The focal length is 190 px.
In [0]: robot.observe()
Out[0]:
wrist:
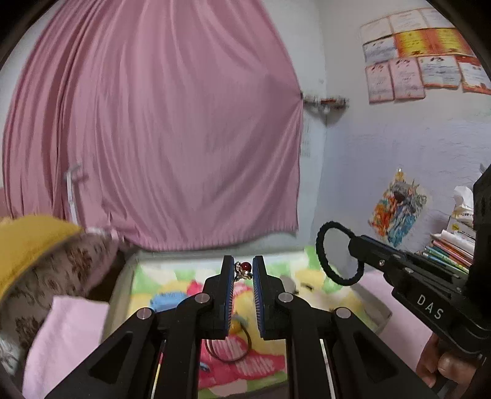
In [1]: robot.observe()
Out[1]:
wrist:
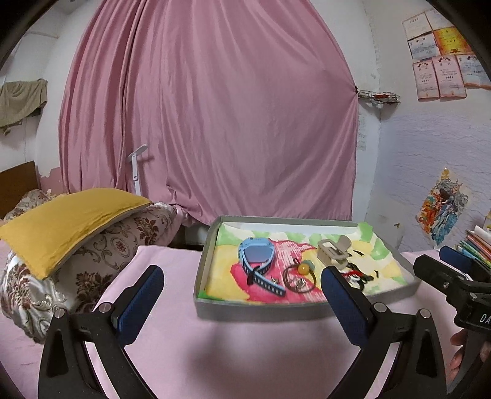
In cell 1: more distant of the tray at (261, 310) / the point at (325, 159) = the point at (325, 159)
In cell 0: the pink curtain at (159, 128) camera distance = 36.2in
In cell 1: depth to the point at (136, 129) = 42.5in
